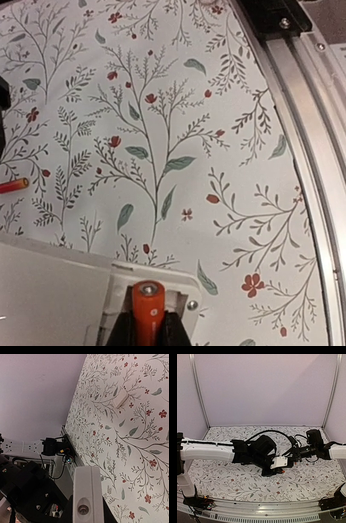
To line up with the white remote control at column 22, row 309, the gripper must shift left.
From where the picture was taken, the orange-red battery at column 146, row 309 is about 3 inches away.
